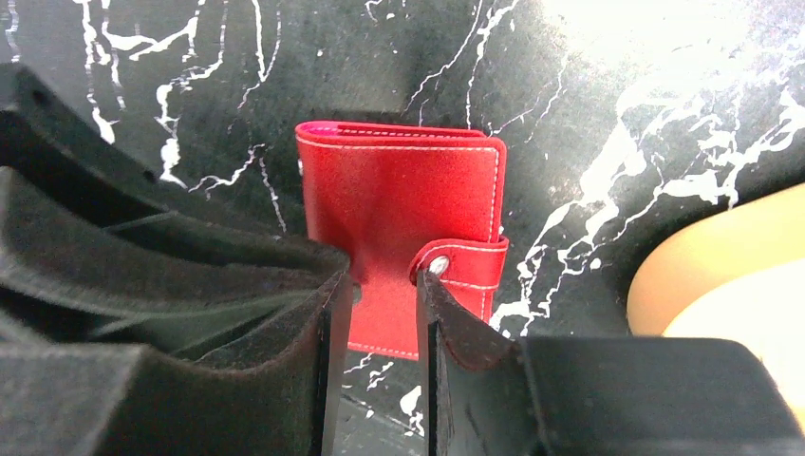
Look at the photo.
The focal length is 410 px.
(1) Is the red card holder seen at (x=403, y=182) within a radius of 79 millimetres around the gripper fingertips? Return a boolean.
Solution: true
